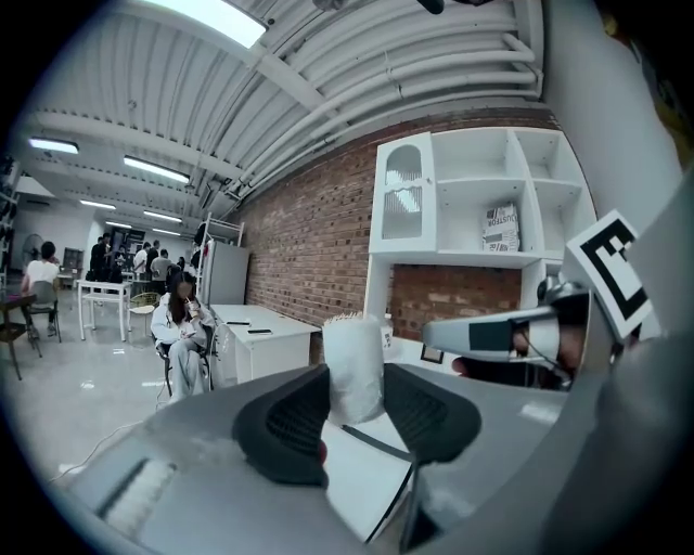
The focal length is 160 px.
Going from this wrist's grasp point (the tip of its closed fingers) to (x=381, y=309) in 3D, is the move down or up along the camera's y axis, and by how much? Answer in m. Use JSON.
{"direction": "down", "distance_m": 0.092}

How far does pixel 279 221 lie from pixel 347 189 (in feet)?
3.165

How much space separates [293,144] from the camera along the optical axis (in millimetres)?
1374

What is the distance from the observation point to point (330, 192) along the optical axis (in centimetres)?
132.0

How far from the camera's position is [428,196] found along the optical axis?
1.886 feet

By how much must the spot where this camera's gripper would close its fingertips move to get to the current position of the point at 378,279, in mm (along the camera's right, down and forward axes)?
(131, -66, 680)

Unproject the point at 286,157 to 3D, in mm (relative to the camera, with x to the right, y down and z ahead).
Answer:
(-698, -1362, 1472)

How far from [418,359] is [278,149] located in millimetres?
2310

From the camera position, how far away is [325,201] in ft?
4.401

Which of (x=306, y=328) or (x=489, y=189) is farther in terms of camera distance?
(x=306, y=328)

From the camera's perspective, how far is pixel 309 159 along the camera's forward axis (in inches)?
61.69

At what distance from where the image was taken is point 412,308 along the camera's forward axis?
876mm

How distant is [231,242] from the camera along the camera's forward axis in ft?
7.809

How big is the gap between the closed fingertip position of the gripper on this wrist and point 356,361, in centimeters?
1.5

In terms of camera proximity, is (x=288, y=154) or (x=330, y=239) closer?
(x=330, y=239)

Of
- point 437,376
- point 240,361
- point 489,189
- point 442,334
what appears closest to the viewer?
point 437,376

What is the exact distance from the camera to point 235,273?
6.162ft

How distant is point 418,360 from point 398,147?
1071mm

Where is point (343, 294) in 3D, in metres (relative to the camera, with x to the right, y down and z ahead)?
(-0.052, 0.090, 1.154)

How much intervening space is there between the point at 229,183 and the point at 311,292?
8.497ft

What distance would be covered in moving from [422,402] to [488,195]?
0.865 m

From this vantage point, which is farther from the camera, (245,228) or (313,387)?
(245,228)

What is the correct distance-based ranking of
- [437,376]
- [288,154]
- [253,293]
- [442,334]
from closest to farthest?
[437,376]
[442,334]
[288,154]
[253,293]

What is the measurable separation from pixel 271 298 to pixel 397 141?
174.8 centimetres

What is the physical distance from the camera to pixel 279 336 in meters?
0.940

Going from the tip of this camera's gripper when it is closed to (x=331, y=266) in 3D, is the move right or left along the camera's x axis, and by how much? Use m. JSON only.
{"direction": "left", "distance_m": 0.155}

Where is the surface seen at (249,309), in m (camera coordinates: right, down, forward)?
(-1.044, 0.290, 1.530)
